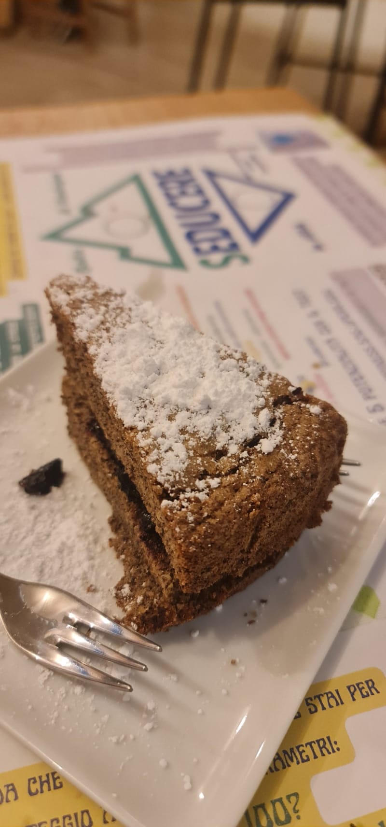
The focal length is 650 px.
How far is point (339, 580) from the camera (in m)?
0.195
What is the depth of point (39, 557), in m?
0.198
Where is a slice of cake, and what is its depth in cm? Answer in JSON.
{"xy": [190, 440], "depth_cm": 18.5}
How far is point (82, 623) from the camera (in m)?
0.181
